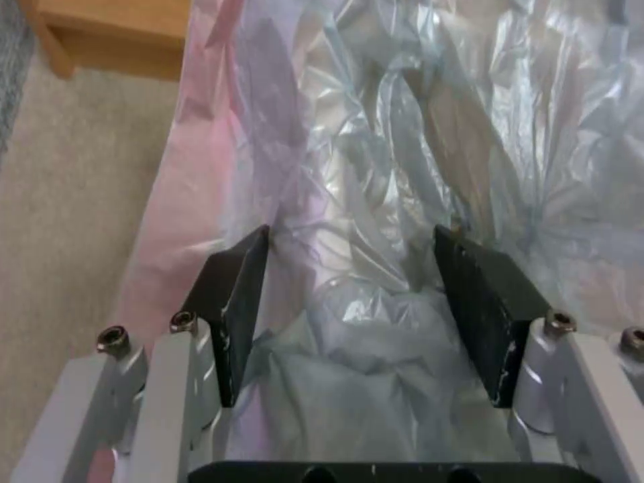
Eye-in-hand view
Input: what depth is the spot at pixel (x=39, y=323) at
A. 30.0 cm
B. 20.2 cm
Output: A
Input: Camera distance of the spot at pixel (x=62, y=342)?
A. 16.1 cm
B. 30.0 cm
C. 8.6 cm
Output: B
Input: Compute the depth of the spot at pixel (x=128, y=115) in camera coordinates.
A. 66.0 cm
B. 21.5 cm
C. 12.3 cm
D. 37.7 cm
Output: D
Input: Camera-wise, the spot at pixel (x=49, y=339) or the spot at pixel (x=64, y=127), which is closer?
A. the spot at pixel (x=49, y=339)
B. the spot at pixel (x=64, y=127)
Output: A
Input: The spot at pixel (x=108, y=266): more than 14 cm from the lens or not?
A. No
B. Yes
Output: B
